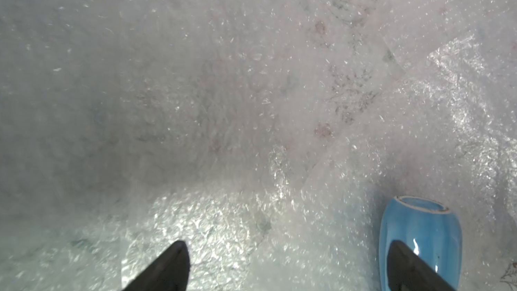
1. In the photo, does the blue vase appear to the left of the hand? Format: JSON
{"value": false}
2. fingertips to the blue vase, forward component along the gripper's pointing direction only (centimeters)? Format: JSON
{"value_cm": 6.3}
